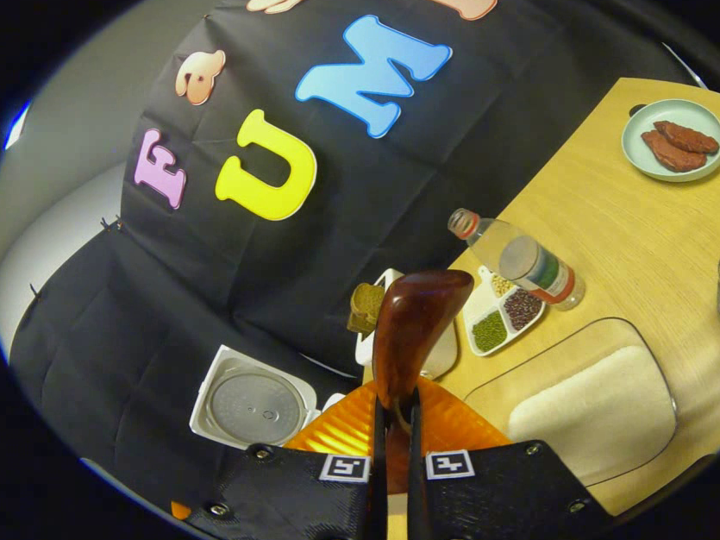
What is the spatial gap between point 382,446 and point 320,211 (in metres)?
0.768

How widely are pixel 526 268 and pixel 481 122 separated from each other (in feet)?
1.654

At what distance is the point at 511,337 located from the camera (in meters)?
0.374

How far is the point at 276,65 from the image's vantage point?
0.554 m

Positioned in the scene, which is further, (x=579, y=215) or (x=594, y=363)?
(x=579, y=215)

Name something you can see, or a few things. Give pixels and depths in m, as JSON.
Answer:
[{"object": "rice cooker", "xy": [254, 398], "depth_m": 0.465}]

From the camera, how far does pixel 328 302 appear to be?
3.203 ft

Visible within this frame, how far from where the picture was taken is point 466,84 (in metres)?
0.491

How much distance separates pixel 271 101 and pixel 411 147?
43.3 cm

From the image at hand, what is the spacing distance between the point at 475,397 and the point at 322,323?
2.377 ft

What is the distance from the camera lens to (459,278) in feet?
0.285

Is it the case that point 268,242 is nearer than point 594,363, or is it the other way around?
point 594,363

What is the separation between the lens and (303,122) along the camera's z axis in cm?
64.8

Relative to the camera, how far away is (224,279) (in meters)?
0.996

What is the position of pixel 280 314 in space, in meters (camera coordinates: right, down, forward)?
(-0.308, 0.193, 1.034)

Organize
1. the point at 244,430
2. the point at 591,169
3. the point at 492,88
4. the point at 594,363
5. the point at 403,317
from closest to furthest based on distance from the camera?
the point at 403,317, the point at 594,363, the point at 591,169, the point at 244,430, the point at 492,88

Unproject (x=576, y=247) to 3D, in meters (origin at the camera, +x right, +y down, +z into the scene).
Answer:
(0.339, -0.039, 0.342)

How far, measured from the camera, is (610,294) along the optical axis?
249 mm
